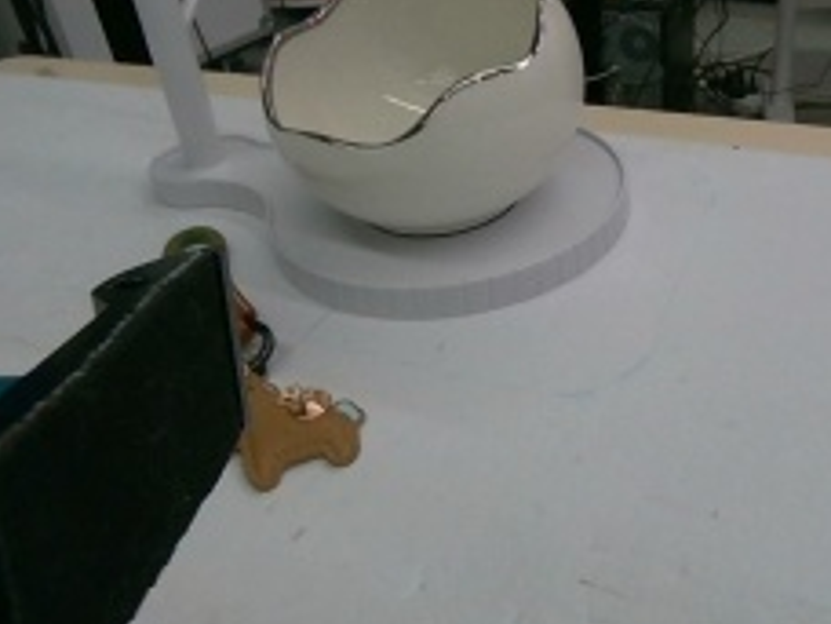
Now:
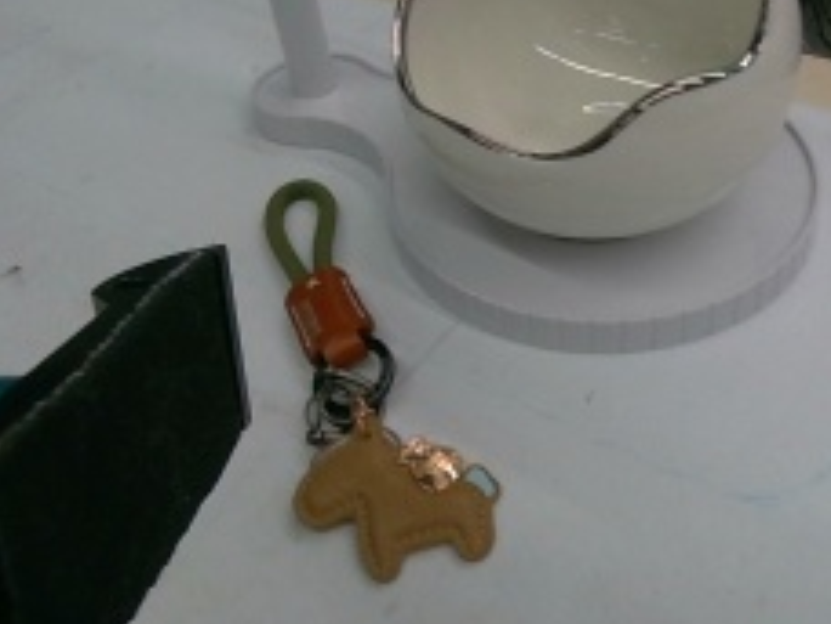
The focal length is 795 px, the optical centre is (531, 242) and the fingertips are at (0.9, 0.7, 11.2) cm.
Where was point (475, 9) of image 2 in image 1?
[332, 67]
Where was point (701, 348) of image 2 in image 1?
[532, 304]
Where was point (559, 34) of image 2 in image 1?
[404, 86]
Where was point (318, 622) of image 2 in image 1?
[210, 525]
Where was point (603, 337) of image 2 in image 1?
[449, 299]
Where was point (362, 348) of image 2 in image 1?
[249, 330]
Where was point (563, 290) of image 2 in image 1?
[417, 270]
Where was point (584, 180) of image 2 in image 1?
[417, 169]
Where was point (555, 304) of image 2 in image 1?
[410, 279]
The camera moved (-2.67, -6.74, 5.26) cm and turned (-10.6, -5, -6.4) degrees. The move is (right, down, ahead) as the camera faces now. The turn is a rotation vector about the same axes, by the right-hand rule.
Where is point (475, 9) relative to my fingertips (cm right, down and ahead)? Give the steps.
Same point in image 1: (332, 67)
Lens distortion: small
Without the rotation = (332, 67) rotated by (10.6, 5, 6.4) degrees = (424, -110)
Shift in y = -110 - 9 = -119 px
Pixels from centre = -110 - 242 = -352 px
Depth = (focal length * move down - pixels from centre * move ahead) / shift = (795 * (-6.74) - (-352) * 5.26) / (-119) = (-5358.3 - (-1851.52)) / (-119) = -3506.78 / (-119) = 29.5 cm
Right of the camera = (x - centre x) * depth / focal length = (475 - 531) * 29.5 / 795 = -2.1 cm
Down from the camera = (y - centre y) * depth / focal length = (9 - 242) * 29.5 / 795 = -8.6 cm
Offset = (right, down, depth) - fingertips = (-2.1, -8.6, 29.5) - (0.9, 0.7, 11.2) = (-3.0, -9.3, 18.3) cm
If I closed now, would that point be between the fingertips? no
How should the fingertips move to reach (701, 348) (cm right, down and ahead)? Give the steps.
Same point in image 1: (532, 304)
Lens distortion: small
Without the rotation = (532, 304) rotated by (10.6, 5, 6.4) degrees = (603, 160)
Shift in y = 160 - 348 = -188 px
Pixels from centre = 160 - 242 = -82 px
Depth = (focal length * move down - pixels from centre * move ahead) / shift = (795 * (-6.74) - (-82) * 5.26) / (-188) = (-5358.3 - (-431.32)) / (-188) = -4926.98 / (-188) = 26.2 cm
Right of the camera = (x - centre x) * depth / focal length = (701 - 531) * 26.2 / 795 = 5.6 cm
Down from the camera = (y - centre y) * depth / focal length = (348 - 242) * 26.2 / 795 = 3.5 cm
Offset = (right, down, depth) - fingertips = (5.6, 3.5, 26.2) - (0.9, 0.7, 11.2) = (4.7, 2.8, 15.0) cm
If I closed now, would that point be between the fingertips? no
